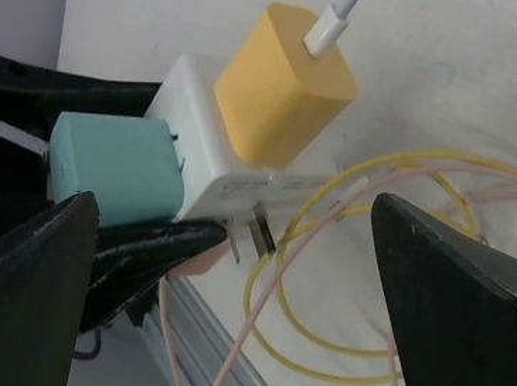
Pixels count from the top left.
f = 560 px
Prompt: To drag the yellow plug at pixel 279,95 away from the teal plug at pixel 119,159, should I pull it rightward in the picture?
Response: Yes.

Prompt: When the yellow plug at pixel 279,95 is spotted after the teal plug at pixel 119,159 during a straight side-to-side glance across the photo, toward which side, right or left, is the glance moving?
Response: Right.

